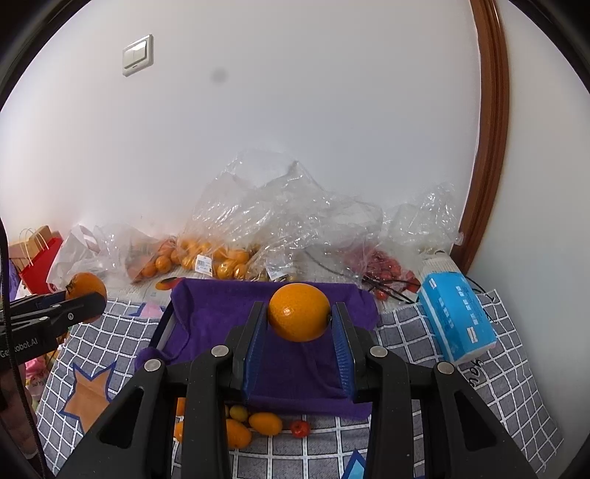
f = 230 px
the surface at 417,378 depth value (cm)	6.2
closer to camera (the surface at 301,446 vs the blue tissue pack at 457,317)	surface at 301,446
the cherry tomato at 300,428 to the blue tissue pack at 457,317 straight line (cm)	26.3
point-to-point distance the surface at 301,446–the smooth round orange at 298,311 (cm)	22.5
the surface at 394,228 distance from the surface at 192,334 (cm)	44.2
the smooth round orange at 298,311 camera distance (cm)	10.8
